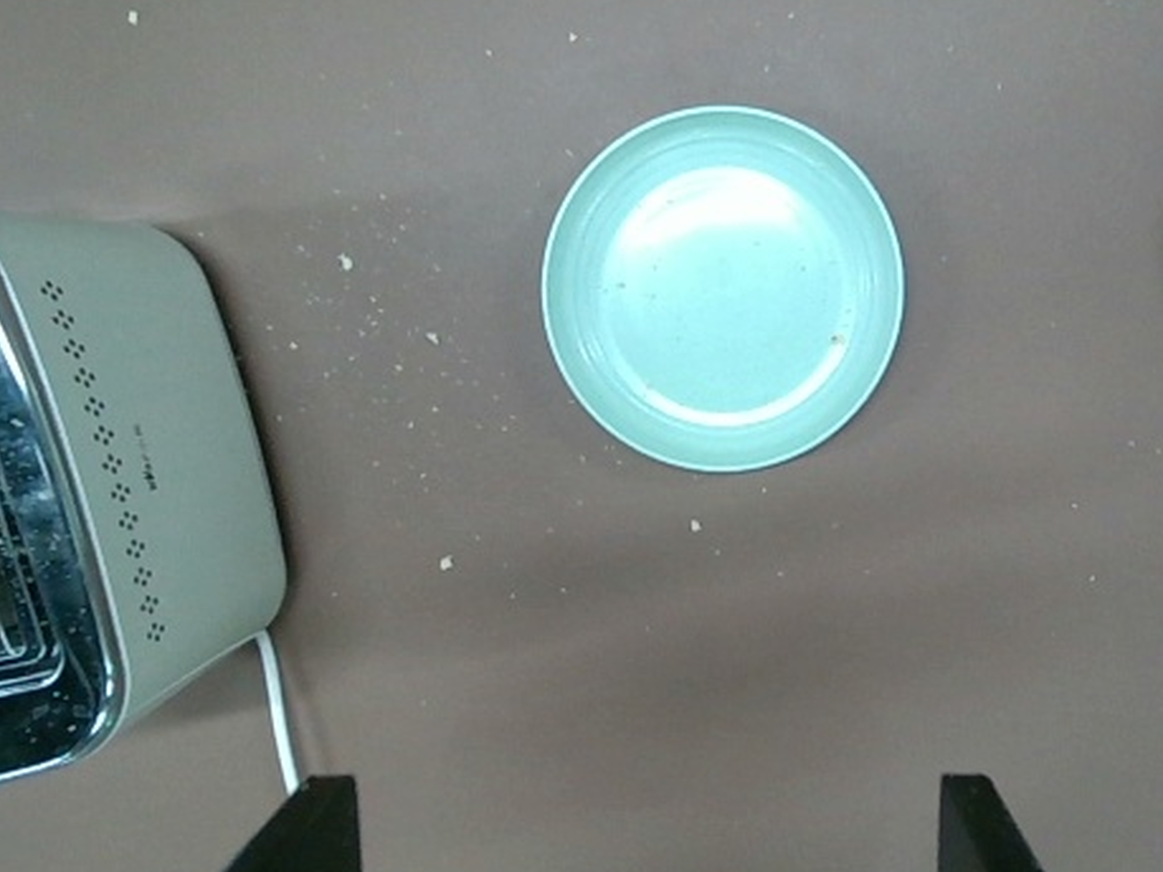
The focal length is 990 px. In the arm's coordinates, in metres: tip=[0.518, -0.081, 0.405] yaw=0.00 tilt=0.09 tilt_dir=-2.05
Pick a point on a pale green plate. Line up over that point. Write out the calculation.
Pale green plate: at (723, 287)
Spot straight below the gripper: (727, 412)
Gap right in the image ≈ -0.001 m
Gap up in the image ≈ 0.071 m
Image right, in the arm's axes = (cos(yaw), sin(yaw)) = (cos(0.00), sin(0.00)) = (1.000, 0.000)
Image up, in the arm's axes = (-sin(yaw), cos(yaw)) = (0.000, 1.000)
Move = gap right · image right + gap up · image up = -0.001 · (1.000, 0.000) + 0.071 · (0.000, 1.000) = (-0.001, 0.071) m
New position = tip + move = (0.518, -0.081) + (-0.001, 0.071) = (0.517, -0.010) m
Distance to move = √((-0.001)² + 0.071²) = 0.071 m
Lined up before moving (within 0.02 m)? 0.071 ≥ 0.02, so no
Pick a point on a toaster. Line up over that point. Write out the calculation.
Toaster: at (138, 452)
Spot straight below the gripper: (727, 412)
Gap right in the image ≈ -0.268 m
Gap up in the image ≈ 0.005 m, after correcting for the viewing angle (in raw pixels, the point is below the landing spot)
Image right, in the arm's axes = (cos(yaw), sin(yaw)) = (cos(0.00), sin(0.00)) = (1.000, 0.000)
Image up, in the arm's axes = (-sin(yaw), cos(yaw)) = (0.000, 1.000)
Move = gap right · image right + gap up · image up = -0.268 · (1.000, 0.000) + 0.005 · (0.000, 1.000) = (-0.268, 0.005) m
New position = tip + move = (0.518, -0.081) + (-0.268, 0.005) = (0.250, -0.076) m
Distance to move = √((-0.268)² + 0.005²) = 0.268 m
Lined up before moving (within 0.02 m)? 0.268 ≥ 0.02, so no
